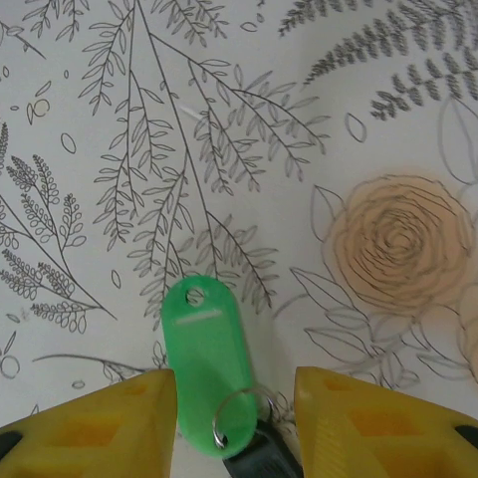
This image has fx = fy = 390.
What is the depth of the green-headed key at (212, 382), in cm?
10.4
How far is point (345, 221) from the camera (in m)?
0.111
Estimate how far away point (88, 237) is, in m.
0.122
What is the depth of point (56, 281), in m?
0.122
